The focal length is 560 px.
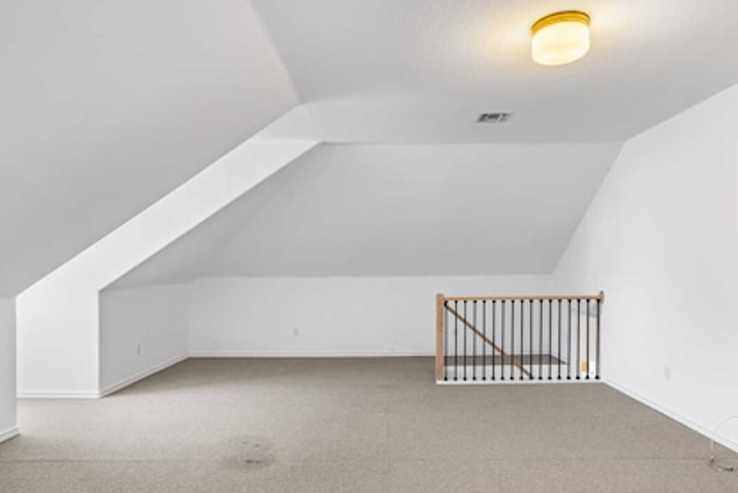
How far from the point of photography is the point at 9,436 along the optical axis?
4.11 m

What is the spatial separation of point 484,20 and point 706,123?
2.30 metres

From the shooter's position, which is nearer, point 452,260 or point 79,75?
point 79,75

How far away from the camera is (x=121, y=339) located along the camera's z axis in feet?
19.3

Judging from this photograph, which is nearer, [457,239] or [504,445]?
[504,445]

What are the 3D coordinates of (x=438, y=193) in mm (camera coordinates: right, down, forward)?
(779, -584, 6301)

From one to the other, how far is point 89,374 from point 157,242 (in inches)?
55.9

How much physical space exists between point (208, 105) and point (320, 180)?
2.71 m

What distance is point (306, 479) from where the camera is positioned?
324 cm

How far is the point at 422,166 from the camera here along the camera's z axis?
592 centimetres

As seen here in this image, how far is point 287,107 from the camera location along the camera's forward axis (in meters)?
4.11

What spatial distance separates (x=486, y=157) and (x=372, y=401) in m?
2.69

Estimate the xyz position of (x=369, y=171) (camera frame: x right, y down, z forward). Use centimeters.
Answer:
(1, -77, 596)

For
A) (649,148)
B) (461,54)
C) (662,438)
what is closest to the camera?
(461,54)

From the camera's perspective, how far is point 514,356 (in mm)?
7700

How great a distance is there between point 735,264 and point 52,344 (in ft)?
19.0

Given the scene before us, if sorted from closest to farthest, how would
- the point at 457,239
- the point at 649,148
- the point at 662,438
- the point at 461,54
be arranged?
the point at 461,54 < the point at 662,438 < the point at 649,148 < the point at 457,239

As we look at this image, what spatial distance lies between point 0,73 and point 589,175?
533cm

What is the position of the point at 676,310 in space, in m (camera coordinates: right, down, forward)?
(2.48, 0.52, 4.46)

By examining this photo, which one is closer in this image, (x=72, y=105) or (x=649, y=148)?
(x=72, y=105)

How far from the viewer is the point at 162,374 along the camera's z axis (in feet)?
21.4

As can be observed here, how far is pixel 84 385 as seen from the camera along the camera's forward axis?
17.6 feet

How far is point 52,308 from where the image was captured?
5397 millimetres
